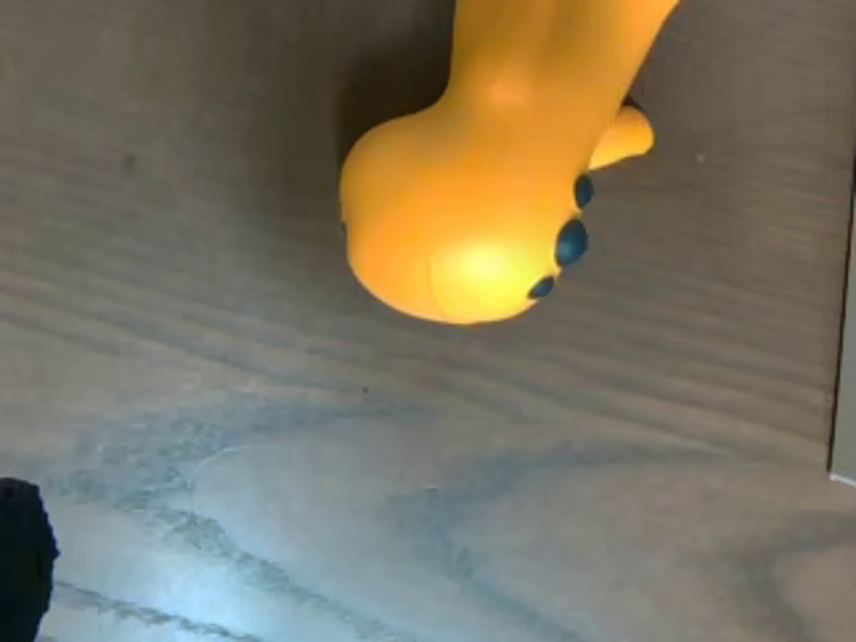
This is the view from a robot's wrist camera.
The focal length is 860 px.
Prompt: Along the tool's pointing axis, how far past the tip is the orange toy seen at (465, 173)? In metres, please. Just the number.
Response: 0.13

